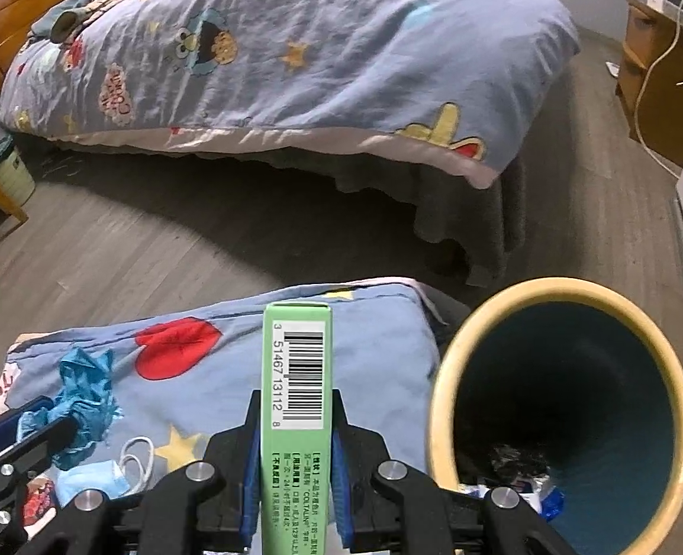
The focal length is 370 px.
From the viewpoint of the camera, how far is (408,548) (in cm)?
5.2

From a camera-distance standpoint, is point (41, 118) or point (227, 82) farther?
point (41, 118)

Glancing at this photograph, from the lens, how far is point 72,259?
0.777 metres

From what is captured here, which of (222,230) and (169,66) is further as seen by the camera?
(222,230)

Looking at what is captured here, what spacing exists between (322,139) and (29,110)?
4.390 feet

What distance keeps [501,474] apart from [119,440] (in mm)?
419

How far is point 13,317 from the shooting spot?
691mm

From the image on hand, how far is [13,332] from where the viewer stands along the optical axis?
66.1 cm

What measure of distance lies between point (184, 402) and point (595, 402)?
0.435 m

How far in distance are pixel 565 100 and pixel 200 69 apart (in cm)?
120.9

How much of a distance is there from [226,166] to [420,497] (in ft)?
3.089

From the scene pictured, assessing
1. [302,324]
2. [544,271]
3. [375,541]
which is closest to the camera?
[375,541]

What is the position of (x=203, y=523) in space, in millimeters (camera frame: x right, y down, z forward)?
(-26, 49, 56)

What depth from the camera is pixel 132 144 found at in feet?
2.351

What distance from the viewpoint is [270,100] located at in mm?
437

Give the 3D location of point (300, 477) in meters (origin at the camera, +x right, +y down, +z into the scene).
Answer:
(-0.010, 0.052, 0.084)

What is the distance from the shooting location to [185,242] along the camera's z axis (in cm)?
73.8

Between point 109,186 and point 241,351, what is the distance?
38.42 inches

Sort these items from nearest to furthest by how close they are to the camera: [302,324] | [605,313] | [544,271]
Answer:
1. [302,324]
2. [605,313]
3. [544,271]

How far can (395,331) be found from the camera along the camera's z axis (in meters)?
0.300

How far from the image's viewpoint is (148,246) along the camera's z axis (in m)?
0.752

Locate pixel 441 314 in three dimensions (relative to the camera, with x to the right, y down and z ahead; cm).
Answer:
(11.3, 4.0, 39.8)

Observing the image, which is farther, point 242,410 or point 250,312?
point 250,312
